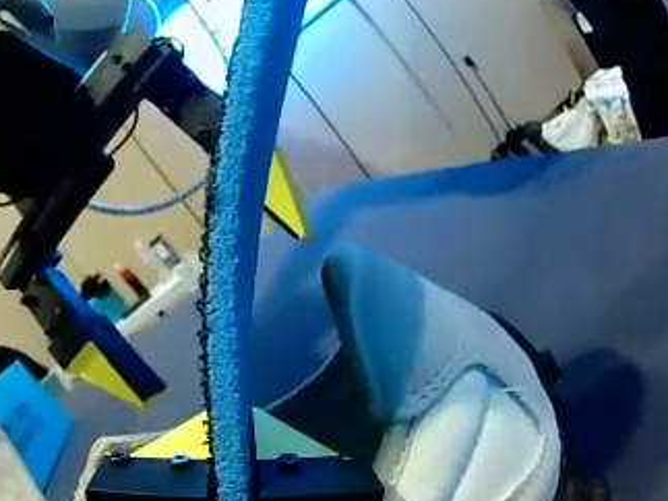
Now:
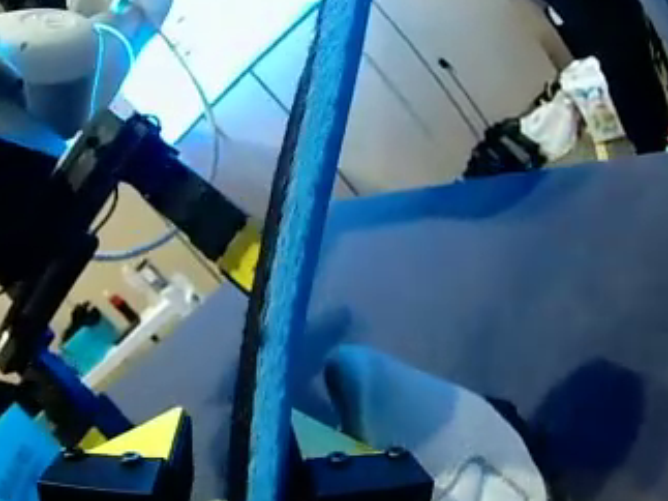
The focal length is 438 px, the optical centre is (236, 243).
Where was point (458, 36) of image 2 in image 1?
[484, 35]
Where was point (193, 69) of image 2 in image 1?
[221, 43]
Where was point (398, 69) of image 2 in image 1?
[424, 65]
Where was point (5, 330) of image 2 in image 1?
[12, 245]
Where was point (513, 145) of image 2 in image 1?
[534, 149]
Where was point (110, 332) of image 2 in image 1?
[119, 305]
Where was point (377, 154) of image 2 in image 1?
[400, 145]
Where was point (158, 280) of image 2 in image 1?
[170, 257]
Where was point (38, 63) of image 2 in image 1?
[68, 10]
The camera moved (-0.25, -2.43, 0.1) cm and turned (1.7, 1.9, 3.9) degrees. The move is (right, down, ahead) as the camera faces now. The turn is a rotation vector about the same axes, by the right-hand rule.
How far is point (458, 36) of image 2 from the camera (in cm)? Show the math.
Same point in image 1: (484, 35)
Lens distortion: too large to triangulate
Depth ≈ 202.8 cm
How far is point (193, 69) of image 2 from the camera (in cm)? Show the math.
Same point in image 1: (221, 43)
Lens distortion: too large to triangulate
Depth ≈ 163.2 cm
